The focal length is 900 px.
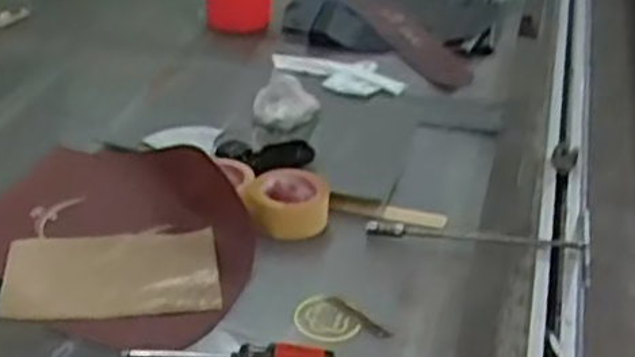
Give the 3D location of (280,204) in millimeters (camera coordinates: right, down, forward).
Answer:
(-48, 35, 1171)

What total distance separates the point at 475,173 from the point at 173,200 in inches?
19.68

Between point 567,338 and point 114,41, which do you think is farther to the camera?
point 114,41

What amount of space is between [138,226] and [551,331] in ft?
1.812

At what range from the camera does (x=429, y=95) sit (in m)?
1.527

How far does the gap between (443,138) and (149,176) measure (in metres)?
0.499

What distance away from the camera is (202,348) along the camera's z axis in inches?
39.14

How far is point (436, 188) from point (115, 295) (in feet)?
1.887

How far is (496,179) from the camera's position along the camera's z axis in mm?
1428

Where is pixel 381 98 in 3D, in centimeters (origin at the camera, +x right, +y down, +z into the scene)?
(10.5, -13.4, 152.4)

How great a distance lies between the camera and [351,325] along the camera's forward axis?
41.10 inches

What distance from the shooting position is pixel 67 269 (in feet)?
3.563

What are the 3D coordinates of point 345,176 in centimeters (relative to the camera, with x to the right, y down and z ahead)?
(4.5, -0.3, 144.3)

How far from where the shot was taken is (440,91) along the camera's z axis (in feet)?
5.034

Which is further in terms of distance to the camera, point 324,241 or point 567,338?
point 324,241

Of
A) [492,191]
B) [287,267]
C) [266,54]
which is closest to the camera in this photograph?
[287,267]

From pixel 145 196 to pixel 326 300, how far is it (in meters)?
0.305

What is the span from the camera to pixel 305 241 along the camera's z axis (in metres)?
1.165

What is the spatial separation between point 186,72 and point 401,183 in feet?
1.445

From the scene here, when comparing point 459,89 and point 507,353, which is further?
point 459,89

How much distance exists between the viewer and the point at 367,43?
1.666 m

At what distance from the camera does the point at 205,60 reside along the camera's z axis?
1574 mm

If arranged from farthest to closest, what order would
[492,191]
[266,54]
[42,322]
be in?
1. [266,54]
2. [492,191]
3. [42,322]
